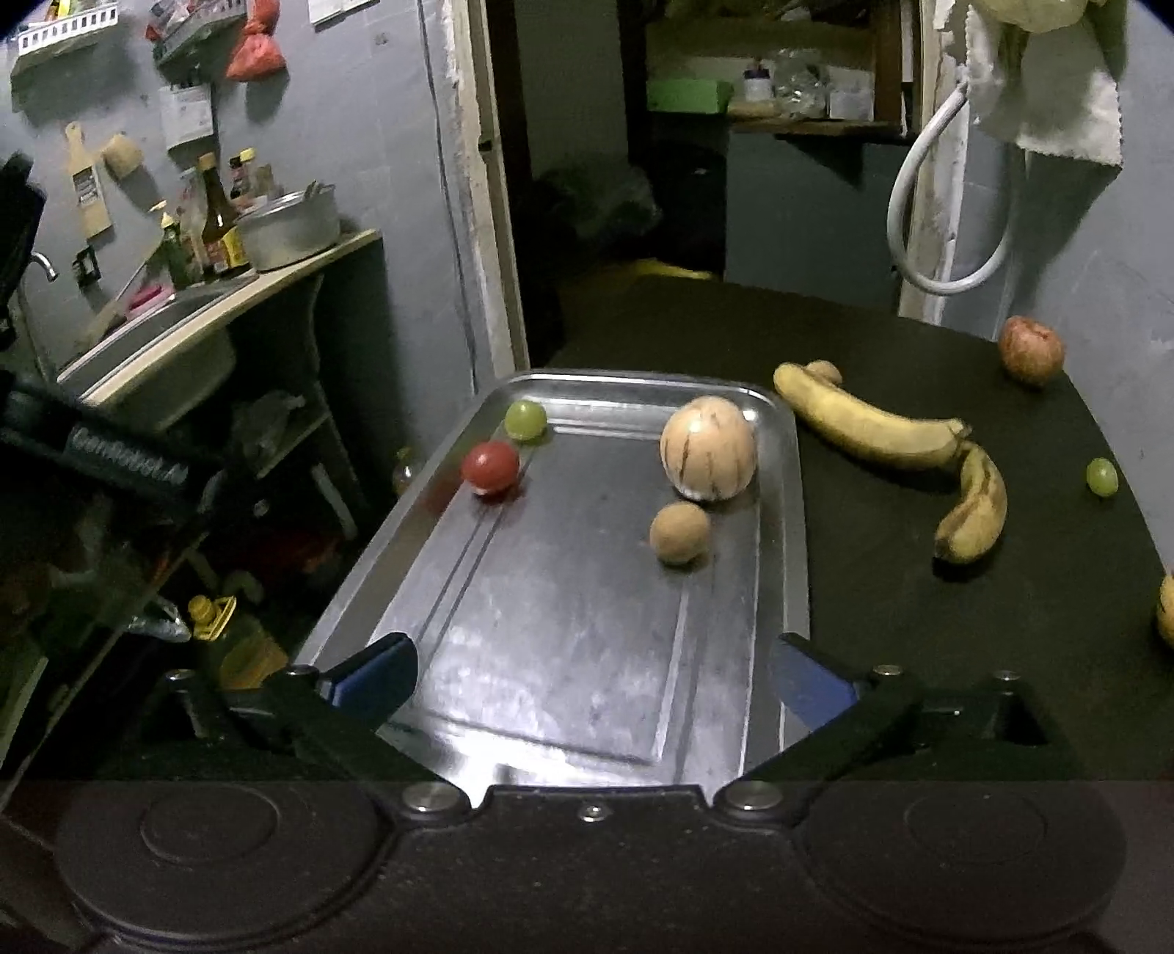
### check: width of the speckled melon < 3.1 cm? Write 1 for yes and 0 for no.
0

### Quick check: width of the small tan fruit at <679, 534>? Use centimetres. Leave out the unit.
2.7

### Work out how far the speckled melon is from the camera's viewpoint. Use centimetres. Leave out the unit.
26.5

